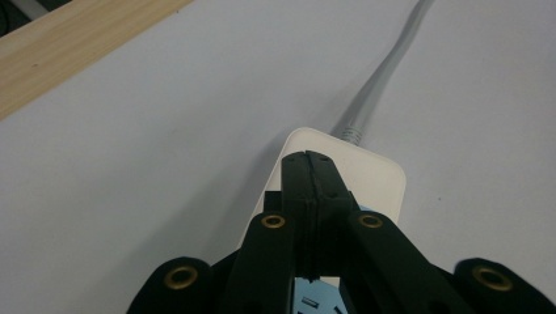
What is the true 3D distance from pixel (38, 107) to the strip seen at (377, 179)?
22.1cm
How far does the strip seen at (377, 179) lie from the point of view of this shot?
15.4cm
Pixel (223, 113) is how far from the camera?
19.8cm
